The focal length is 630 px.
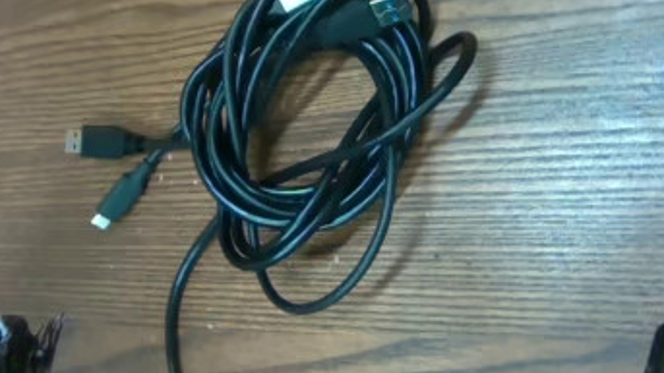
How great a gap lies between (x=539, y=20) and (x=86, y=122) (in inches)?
8.99

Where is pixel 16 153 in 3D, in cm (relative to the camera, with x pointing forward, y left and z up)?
(34.8, 17.2, 1.9)

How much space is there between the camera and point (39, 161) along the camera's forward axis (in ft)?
1.114

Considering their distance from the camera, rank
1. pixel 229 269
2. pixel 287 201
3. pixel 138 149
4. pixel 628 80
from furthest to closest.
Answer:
1. pixel 138 149
2. pixel 229 269
3. pixel 287 201
4. pixel 628 80

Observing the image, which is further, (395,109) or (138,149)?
(138,149)

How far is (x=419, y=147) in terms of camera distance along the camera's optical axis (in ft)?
0.808

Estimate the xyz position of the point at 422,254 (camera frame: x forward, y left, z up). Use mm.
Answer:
(244, -35, -26)

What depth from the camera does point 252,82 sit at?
244mm

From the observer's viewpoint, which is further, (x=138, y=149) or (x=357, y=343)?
(x=138, y=149)

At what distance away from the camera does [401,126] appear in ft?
0.724

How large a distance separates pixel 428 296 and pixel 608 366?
66 mm

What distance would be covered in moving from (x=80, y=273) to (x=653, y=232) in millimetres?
260

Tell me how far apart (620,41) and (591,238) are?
0.231ft

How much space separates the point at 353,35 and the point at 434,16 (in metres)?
0.037

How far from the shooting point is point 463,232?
0.780 feet

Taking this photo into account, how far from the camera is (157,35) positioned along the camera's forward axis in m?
0.308

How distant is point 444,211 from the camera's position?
241mm

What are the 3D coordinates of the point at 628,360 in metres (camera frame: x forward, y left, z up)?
(0.212, -0.099, -0.058)

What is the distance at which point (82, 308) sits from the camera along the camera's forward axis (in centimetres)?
32.0

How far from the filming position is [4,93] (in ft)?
1.165

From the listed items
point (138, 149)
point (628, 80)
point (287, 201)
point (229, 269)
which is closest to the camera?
point (628, 80)

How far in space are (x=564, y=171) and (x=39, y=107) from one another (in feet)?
0.892
